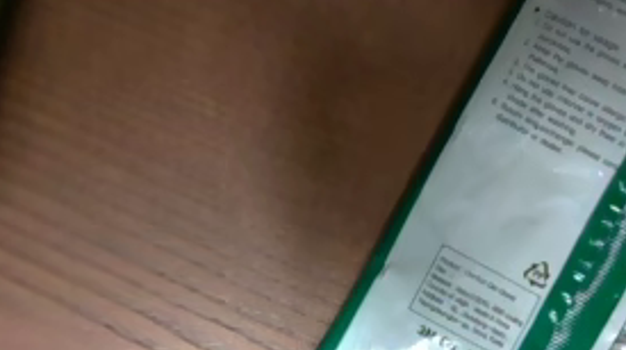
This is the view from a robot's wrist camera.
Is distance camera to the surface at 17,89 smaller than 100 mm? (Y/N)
N

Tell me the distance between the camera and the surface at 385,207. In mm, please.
233 mm

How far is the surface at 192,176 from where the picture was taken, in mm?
236 mm

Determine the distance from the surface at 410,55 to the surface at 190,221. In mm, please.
87 mm

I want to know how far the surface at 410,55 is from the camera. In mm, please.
235 mm

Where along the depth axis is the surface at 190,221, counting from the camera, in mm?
236 mm

